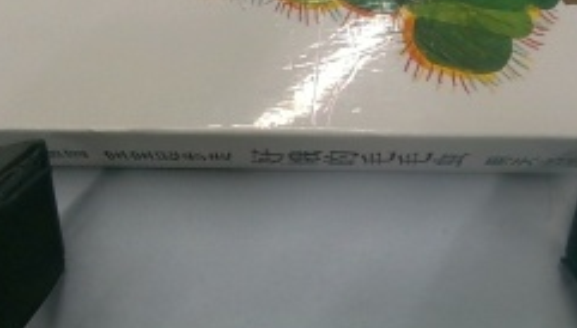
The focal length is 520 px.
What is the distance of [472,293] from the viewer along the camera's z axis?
0.339ft

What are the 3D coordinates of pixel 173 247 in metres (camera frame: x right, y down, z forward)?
(-0.024, 0.017, 0.106)

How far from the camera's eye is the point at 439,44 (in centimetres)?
10.8

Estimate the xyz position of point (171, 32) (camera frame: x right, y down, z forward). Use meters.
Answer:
(-0.024, -0.027, 0.108)

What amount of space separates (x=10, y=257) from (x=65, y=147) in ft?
0.092

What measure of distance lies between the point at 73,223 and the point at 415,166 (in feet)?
0.239

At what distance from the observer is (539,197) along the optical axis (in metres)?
0.112

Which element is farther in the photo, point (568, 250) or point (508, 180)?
point (508, 180)

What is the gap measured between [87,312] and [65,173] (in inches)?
1.23

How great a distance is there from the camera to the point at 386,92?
0.103 meters

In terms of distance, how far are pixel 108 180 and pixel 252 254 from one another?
0.117 ft

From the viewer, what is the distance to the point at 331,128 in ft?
0.328

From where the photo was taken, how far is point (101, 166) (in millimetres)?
114

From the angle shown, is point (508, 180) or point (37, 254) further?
point (508, 180)

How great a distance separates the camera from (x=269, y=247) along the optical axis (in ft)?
0.349

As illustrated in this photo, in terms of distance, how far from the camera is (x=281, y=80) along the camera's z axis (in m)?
0.104

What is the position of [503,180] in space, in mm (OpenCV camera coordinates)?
(47, 4, 114)

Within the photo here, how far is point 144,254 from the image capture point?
4.14 inches

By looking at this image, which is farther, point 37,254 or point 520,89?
point 520,89

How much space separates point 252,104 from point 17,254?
4.9cm
